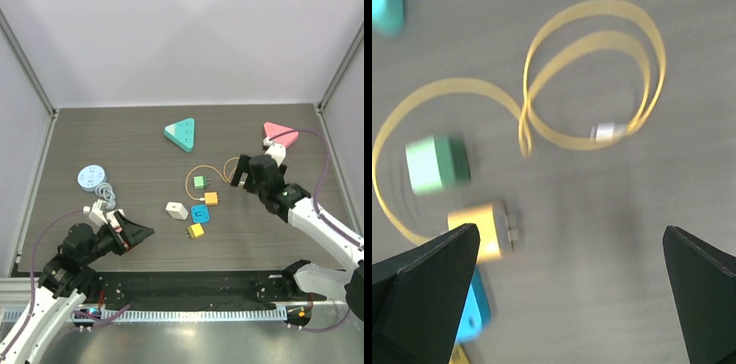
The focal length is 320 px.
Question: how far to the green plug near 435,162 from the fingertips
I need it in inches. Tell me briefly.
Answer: About 7.3 inches from the green plug near 435,162.

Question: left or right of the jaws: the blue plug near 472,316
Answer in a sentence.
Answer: I'm going with left.

